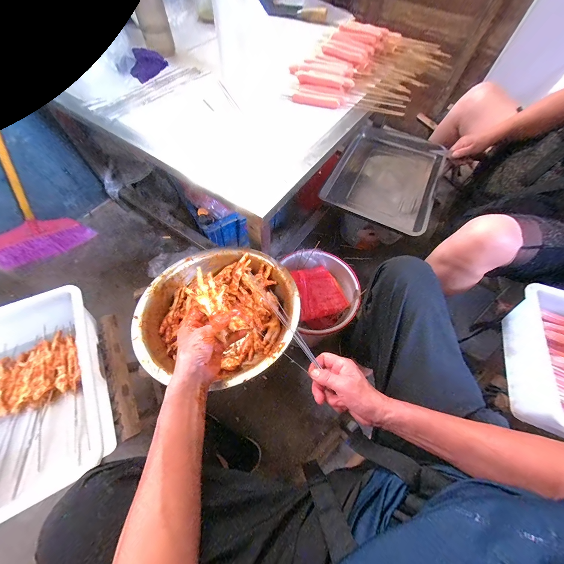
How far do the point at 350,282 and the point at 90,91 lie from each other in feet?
2.496

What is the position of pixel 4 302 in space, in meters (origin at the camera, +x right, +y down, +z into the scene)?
(-1.035, 0.076, 0.901)

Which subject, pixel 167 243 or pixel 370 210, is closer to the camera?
pixel 370 210

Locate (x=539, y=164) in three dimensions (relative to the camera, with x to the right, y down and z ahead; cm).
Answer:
(63.4, -29.0, 60.2)

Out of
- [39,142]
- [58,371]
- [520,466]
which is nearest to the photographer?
[520,466]

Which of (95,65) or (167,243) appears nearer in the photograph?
(95,65)

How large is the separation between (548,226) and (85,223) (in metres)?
1.466

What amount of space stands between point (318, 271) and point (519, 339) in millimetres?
453

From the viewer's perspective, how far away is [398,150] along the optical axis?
0.901 meters

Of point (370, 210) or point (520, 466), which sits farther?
point (370, 210)

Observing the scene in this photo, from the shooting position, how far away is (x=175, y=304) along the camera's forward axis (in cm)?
54.4

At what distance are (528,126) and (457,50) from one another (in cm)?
63.9

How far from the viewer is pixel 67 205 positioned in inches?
36.30

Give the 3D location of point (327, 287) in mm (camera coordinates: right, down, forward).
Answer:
(124, 16, 672)

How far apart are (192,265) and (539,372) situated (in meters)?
0.713

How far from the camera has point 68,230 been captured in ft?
3.010

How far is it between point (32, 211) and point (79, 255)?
0.193 metres

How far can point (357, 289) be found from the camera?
64.3 cm

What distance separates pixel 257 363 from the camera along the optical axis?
1.656 feet

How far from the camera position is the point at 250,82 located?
1.964 feet

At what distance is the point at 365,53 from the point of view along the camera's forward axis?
0.611 m

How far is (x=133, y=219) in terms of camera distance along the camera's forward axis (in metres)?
1.037

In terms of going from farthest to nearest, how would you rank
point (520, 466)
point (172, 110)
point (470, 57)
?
point (470, 57), point (172, 110), point (520, 466)
